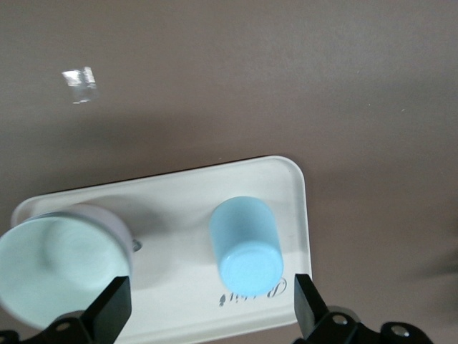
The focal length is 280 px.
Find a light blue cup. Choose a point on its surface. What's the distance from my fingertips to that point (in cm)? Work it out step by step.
Where the fingertips would meet: at (213, 280), depth ≈ 16.4 cm
Light blue cup: at (244, 234), depth ≈ 23.8 cm
Ahead = object depth − fingertip depth = 23.8 − 16.4 = 7.4 cm
Right of the fingertips ≈ 2.2 cm
Down from the fingertips ≈ -1.1 cm
Total distance = √(ahead² + right² + down²) = √(7.4² + 2.2² + (-1.1)²) = 7.8 cm
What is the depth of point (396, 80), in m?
0.29
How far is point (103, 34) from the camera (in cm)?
25.4
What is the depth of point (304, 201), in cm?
31.3
